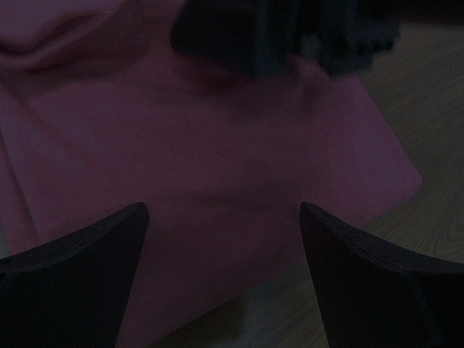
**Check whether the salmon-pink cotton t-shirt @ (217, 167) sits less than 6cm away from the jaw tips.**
yes

